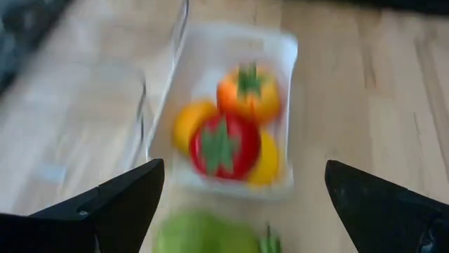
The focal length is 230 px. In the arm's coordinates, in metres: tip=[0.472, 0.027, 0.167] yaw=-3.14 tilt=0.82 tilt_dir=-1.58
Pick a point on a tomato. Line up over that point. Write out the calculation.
Tomato: pixel (225, 144)
Spot straight below the gripper: (234, 213)
Gap right in the picture ≈ -0.011 m
Gap up in the picture ≈ 0.042 m
Picture right, in the arm's axes = (cos(yaw), sin(yaw)) = (cos(-3.14), sin(-3.14)) = (-1.000, -0.002)
Picture up, in the arm's axes = (-sin(yaw), cos(yaw)) = (0.002, -1.000)
Move = gap right × picture right + gap up × picture up = -0.011 × (-1.000, -0.002) + 0.042 × (0.002, -1.000) = (0.011, -0.042) m
New position = tip + move = (0.472, 0.027) + (0.011, -0.042) = (0.483, -0.015) m
Distance to move = √(0.011² + (-0.042)²) = 0.043 m
Lined up to begin with (within 0.02 m)? 0.043 ≥ 0.02, so no
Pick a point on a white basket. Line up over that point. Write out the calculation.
White basket: pixel (222, 45)
Spot straight below the gripper: (234, 213)
Gap right in the picture ≈ -0.016 m
Gap up in the picture ≈ 0.208 m
Picture right, in the arm's axes = (cos(yaw), sin(yaw)) = (cos(-3.14), sin(-3.14)) = (-1.000, -0.002)
Picture up, in the arm's axes = (-sin(yaw), cos(yaw)) = (0.002, -1.000)
Move = gap right × picture right + gap up × picture up = -0.016 × (-1.000, -0.002) + 0.208 × (0.002, -1.000) = (0.016, -0.208) m
New position = tip + move = (0.472, 0.027) + (0.016, -0.208) = (0.488, -0.181) m
Distance to move = √(0.016² + (-0.208)²) = 0.209 m
Lined up to begin with (within 0.02 m)? 0.209 ≥ 0.02, so no
